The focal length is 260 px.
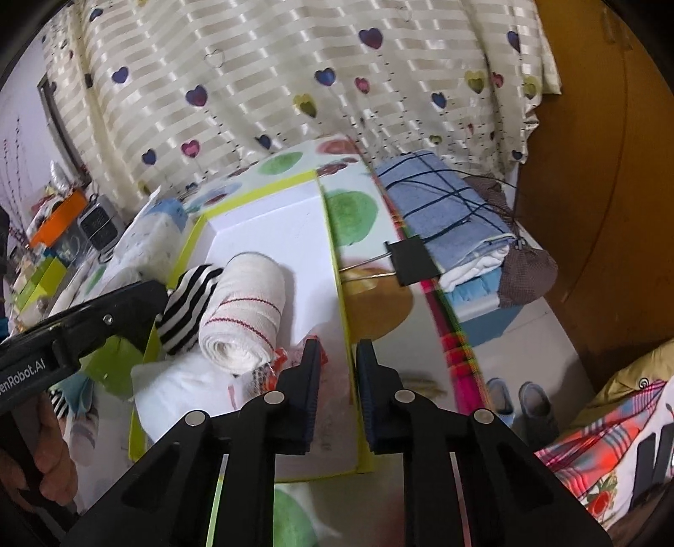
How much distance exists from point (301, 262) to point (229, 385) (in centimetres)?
12.3

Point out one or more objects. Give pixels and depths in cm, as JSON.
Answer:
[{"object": "striped roll", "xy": [190, 307], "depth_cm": 16.2}, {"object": "black binder clip", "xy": [413, 261], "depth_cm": 19.0}, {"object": "folded blue towel", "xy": [442, 211], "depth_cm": 50.5}]

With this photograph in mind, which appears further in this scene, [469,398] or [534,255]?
[534,255]

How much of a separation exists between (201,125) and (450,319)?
70.1 cm

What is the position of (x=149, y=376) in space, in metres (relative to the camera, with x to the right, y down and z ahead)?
(-0.115, 0.058, 0.123)

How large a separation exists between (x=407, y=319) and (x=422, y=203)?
0.44 meters

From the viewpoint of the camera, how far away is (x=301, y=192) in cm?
28.4

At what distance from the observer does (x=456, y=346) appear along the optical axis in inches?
5.47

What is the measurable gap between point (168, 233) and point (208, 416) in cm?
26.8

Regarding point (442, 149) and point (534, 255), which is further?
point (442, 149)

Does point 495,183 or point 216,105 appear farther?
point 495,183

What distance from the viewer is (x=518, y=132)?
0.50m

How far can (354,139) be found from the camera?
1.878ft

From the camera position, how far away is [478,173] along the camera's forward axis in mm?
645

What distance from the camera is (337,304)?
17.9 cm

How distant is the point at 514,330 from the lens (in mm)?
745

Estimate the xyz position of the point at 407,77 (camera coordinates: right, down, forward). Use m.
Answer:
(0.184, -0.518, 0.483)

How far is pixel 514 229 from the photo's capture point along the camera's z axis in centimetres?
46.7
